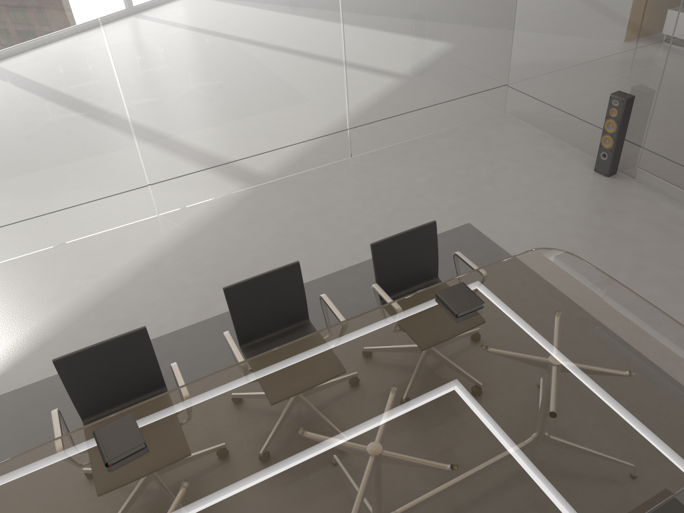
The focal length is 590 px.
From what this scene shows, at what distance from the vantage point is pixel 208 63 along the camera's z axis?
463cm

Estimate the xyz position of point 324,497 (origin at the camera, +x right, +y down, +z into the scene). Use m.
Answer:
(-0.06, 0.86, 2.11)

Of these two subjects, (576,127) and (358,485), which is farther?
(576,127)

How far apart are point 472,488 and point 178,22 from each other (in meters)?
3.80

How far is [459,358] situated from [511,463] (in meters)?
0.54

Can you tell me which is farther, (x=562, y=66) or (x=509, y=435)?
(x=562, y=66)

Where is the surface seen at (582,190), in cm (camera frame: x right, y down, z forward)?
(202, -55, 498)

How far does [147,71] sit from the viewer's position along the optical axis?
14.6 ft

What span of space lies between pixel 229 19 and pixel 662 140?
139 inches

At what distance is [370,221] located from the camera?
190 inches

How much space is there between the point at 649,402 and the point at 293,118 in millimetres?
3760

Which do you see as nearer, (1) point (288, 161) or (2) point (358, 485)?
(2) point (358, 485)

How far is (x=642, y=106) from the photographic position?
477 cm

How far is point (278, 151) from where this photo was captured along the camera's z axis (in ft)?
17.4

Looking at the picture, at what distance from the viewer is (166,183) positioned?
16.4 feet

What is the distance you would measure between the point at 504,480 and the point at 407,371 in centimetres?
62

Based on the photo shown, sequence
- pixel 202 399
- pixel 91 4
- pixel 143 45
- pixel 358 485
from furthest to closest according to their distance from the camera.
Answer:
1. pixel 143 45
2. pixel 91 4
3. pixel 202 399
4. pixel 358 485

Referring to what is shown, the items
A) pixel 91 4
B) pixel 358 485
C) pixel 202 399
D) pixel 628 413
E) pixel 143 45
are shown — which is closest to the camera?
pixel 358 485

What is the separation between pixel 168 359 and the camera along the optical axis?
371cm

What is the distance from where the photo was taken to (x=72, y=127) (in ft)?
14.5

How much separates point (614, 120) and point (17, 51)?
4510 millimetres

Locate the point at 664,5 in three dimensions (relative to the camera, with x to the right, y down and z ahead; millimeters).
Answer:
(2358, -1840, 4334)

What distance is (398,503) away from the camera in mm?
2078
